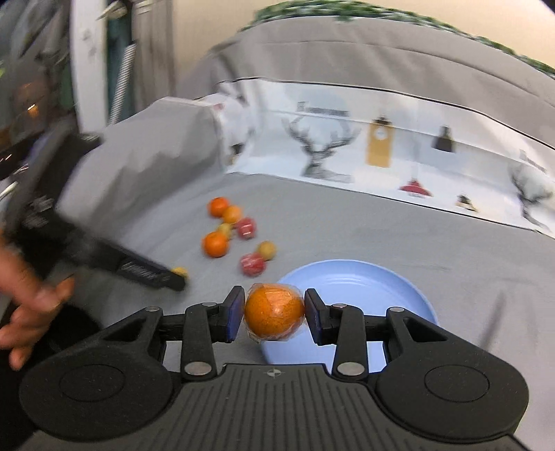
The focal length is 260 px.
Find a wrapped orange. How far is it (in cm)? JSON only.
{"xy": [274, 314], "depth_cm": 13.1}
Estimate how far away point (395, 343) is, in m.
0.070
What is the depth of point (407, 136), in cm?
55.4
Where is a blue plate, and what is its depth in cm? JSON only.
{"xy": [382, 284], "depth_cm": 31.2}
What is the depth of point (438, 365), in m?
0.050
